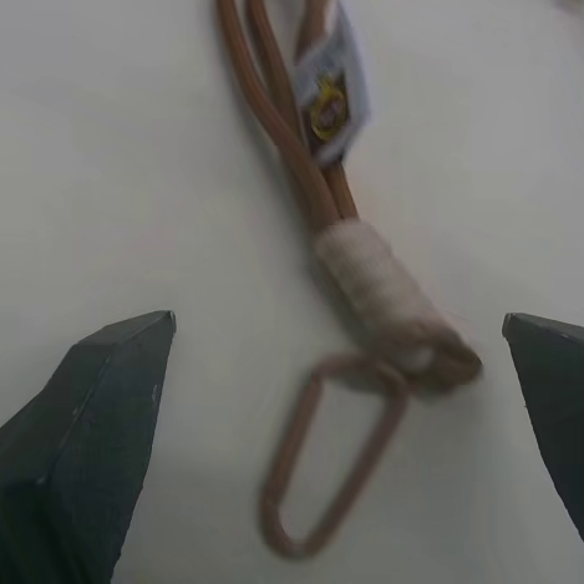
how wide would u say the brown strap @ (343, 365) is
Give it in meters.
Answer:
0.018 m
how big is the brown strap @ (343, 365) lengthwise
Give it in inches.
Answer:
1.6 in
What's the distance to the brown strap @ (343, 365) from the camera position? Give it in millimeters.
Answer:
105 mm
